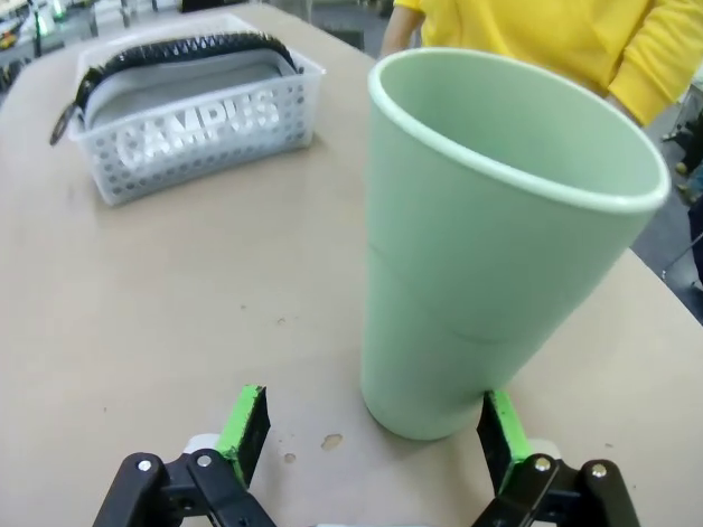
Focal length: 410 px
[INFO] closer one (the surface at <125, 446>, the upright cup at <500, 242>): the upright cup at <500, 242>
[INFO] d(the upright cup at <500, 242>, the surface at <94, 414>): 21.5 cm
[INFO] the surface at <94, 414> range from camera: 17.9 cm
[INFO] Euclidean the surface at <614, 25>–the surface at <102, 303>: 58.5 cm
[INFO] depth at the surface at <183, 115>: 28.0 cm
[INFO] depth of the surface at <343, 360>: 21.8 cm
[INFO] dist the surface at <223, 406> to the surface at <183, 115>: 21.6 cm
